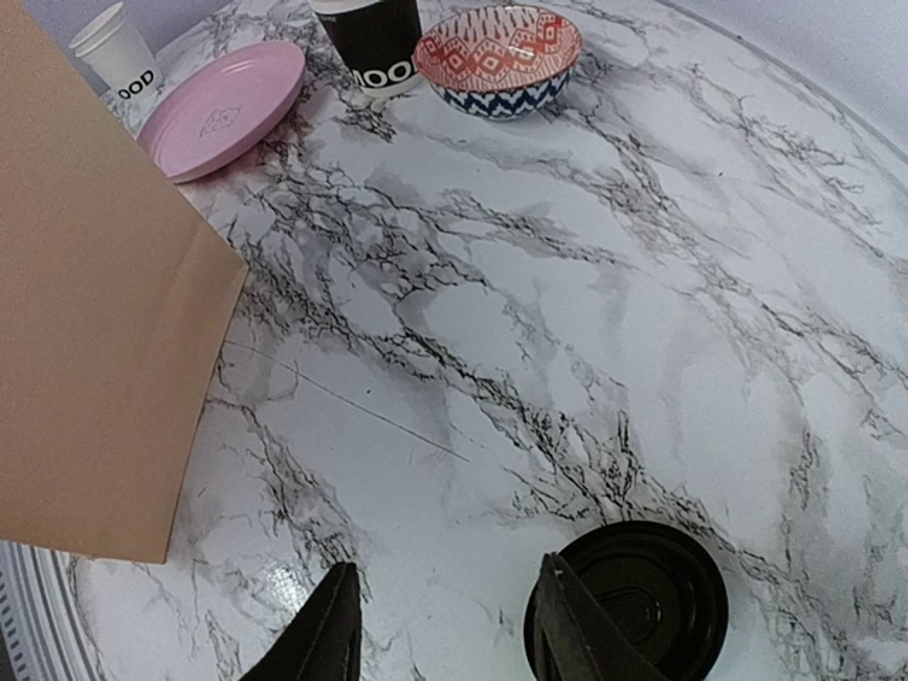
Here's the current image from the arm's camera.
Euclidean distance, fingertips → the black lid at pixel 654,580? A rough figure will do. About 6 inches
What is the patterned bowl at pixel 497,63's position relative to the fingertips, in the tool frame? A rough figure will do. Right: 2 inches, up: 5 inches, forward: 13 inches
